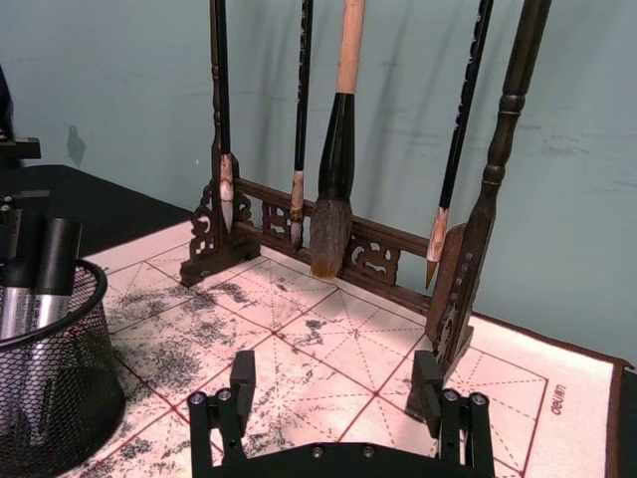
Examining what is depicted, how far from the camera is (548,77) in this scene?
0.991 feet

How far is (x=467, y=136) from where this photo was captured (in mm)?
351

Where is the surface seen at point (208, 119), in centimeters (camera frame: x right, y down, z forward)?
(-14.4, -16.0, 52.5)

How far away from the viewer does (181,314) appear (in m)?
0.36

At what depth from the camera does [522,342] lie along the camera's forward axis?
1.139 feet

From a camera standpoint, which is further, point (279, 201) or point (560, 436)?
point (279, 201)

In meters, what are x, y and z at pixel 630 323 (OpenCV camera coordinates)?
(0.259, 0.069, 0.320)

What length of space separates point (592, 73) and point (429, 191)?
15.5 centimetres

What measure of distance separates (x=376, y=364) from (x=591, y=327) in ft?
0.64

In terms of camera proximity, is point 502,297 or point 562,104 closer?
point 562,104

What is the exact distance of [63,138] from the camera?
0.76 m

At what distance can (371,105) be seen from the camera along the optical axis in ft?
1.28

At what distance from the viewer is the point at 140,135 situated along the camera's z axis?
61.7cm

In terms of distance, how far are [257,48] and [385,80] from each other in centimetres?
16.4

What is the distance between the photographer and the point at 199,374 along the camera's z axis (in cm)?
29.2

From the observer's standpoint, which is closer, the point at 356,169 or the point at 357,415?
the point at 357,415

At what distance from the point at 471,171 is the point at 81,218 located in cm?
50.3

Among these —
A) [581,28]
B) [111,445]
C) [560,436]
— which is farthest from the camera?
[581,28]

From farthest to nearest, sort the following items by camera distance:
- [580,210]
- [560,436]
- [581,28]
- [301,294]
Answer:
[301,294] → [580,210] → [581,28] → [560,436]

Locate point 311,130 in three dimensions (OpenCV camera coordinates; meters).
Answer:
(-0.006, -0.121, 0.439)

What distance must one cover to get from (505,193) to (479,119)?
69mm

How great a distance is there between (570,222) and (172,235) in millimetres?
438

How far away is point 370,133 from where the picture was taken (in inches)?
15.78
